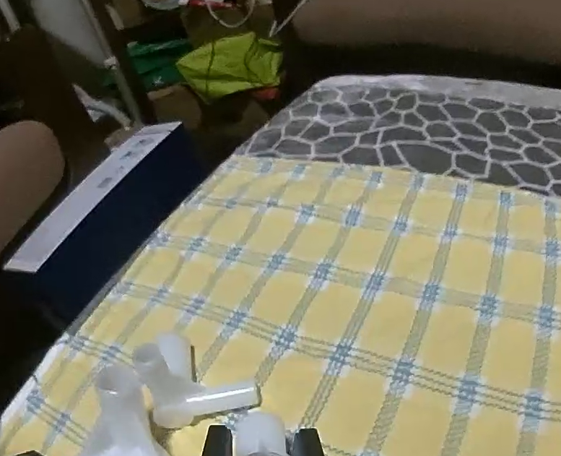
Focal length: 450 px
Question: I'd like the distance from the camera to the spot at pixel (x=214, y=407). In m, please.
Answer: 0.174 m

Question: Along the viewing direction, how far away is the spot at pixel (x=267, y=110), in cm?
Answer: 121.0 cm

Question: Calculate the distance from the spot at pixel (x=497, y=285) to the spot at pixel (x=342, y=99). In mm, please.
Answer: 259 mm

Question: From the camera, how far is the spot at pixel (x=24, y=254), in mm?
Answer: 605 mm

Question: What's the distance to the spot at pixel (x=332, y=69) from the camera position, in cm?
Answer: 96.0 cm

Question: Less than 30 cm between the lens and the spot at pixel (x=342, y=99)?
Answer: no

